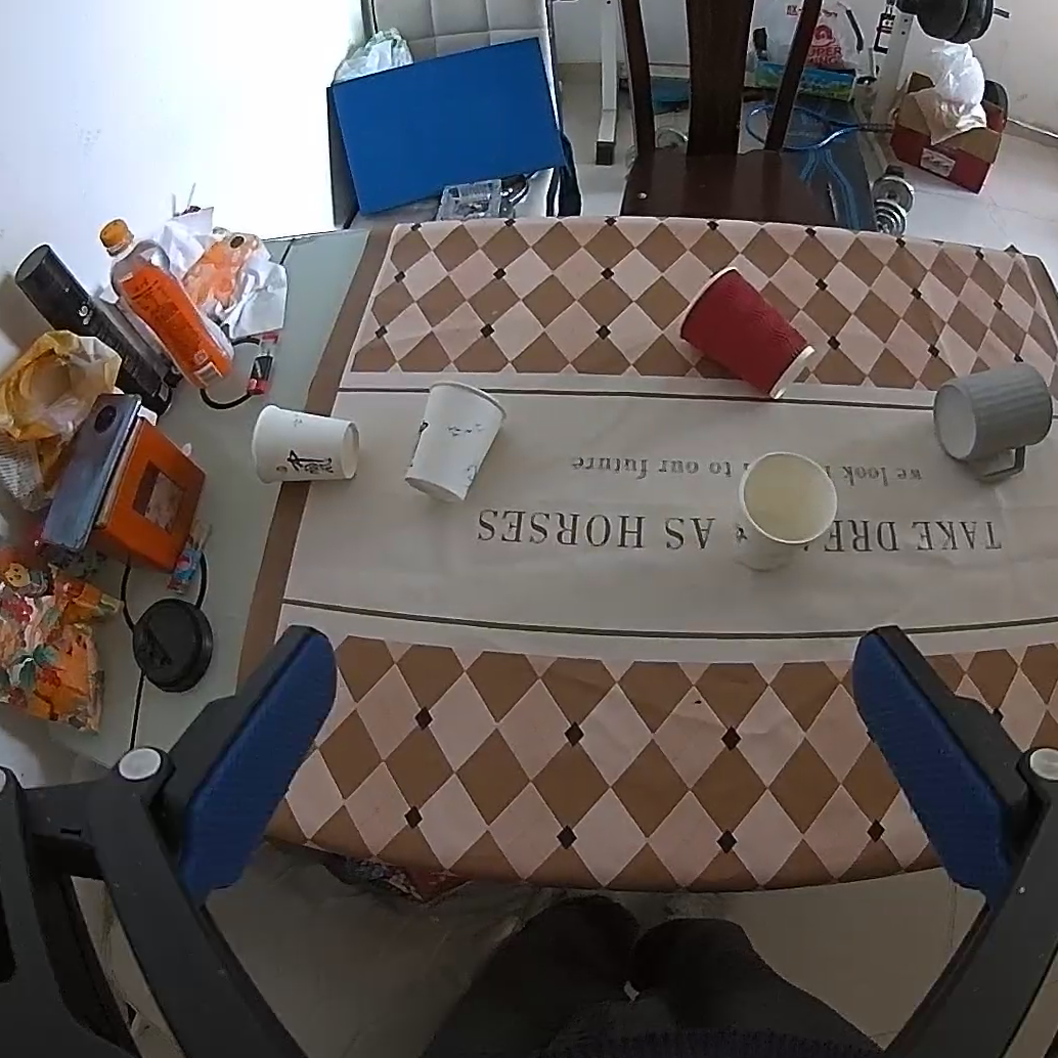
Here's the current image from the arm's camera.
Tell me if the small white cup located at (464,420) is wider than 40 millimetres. Yes.
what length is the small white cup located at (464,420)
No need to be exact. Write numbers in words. One hundred millimetres.
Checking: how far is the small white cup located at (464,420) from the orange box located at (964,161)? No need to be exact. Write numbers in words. Two thousand one hundred sixty-two millimetres.
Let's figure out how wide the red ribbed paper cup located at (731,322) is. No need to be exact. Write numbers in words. Seventy-four millimetres.
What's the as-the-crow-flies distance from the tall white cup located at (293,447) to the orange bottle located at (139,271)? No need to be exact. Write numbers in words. Two hundred forty-five millimetres.
